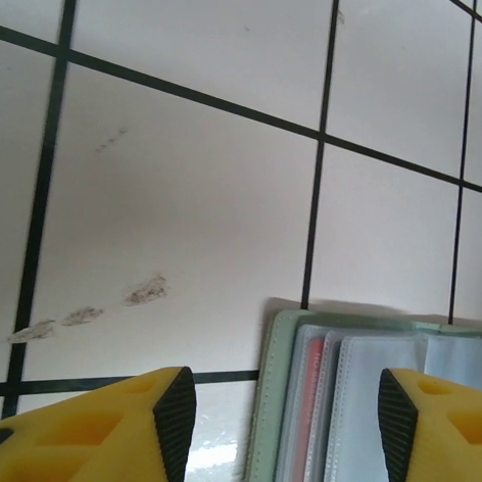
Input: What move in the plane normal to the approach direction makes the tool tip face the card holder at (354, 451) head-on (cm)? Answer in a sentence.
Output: Shift 2.9 cm to the right and 8.0 cm down.
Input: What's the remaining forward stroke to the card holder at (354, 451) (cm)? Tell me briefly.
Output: 4.1 cm from the fingertips.
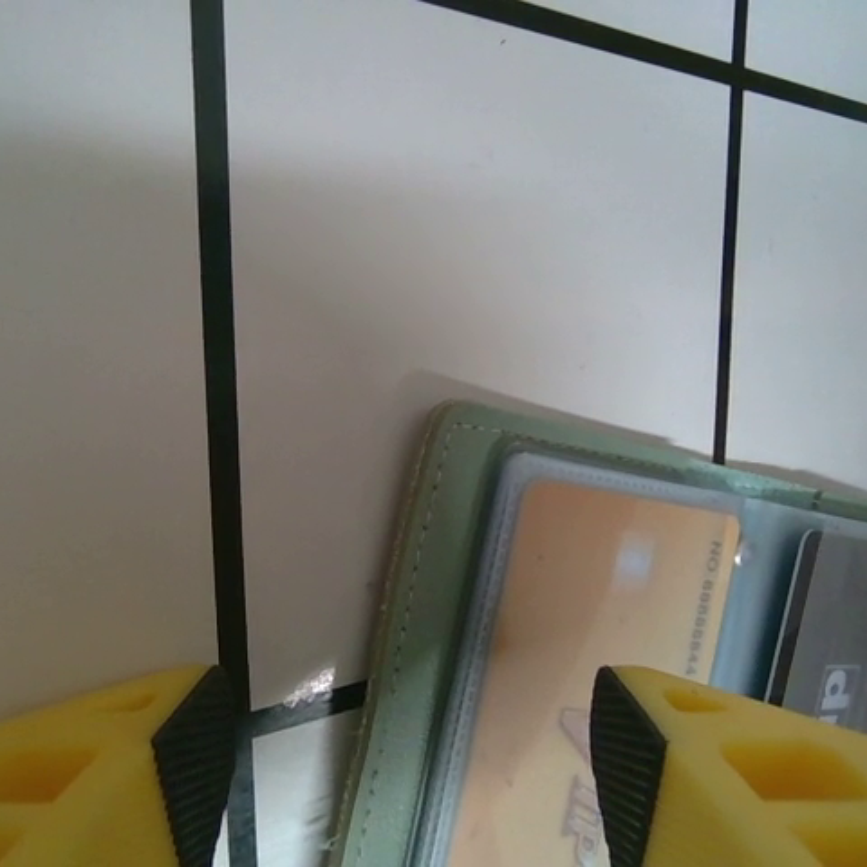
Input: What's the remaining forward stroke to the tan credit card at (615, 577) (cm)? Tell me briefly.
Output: 2.6 cm from the fingertips.
